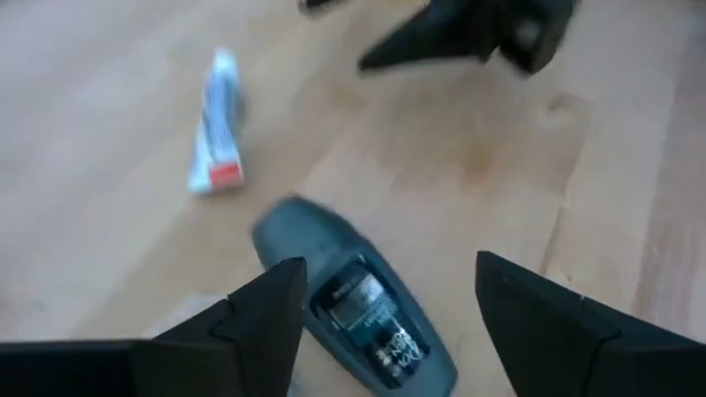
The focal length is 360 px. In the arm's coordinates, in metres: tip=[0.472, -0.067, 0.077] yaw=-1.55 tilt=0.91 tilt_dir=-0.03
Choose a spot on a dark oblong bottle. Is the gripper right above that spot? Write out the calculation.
Dark oblong bottle: pixel (355, 302)
Where the gripper would land: (376, 299)
Error right in the image ≈ -0.008 m
Error up in the image ≈ -0.001 m
Image right, in the arm's axes = (cos(yaw), sin(yaw)) = (cos(-1.55), sin(-1.55)) = (0.021, -1.000)
Image up, in the arm's axes = (-sin(yaw), cos(yaw)) = (1.000, 0.021)
Move = error right × image right + error up × image up = -0.008 × (0.021, -1.000) + (-0.001) × (1.000, 0.021) = (-0.001, 0.008) m
New position = tip + move = (0.472, -0.067) + (-0.001, 0.008) = (0.471, -0.059) m
Distance to move = √((-0.001)² + 0.008²) = 0.008 m
Lined up (within 0.02 m)? 0.008 < 0.02, so yes
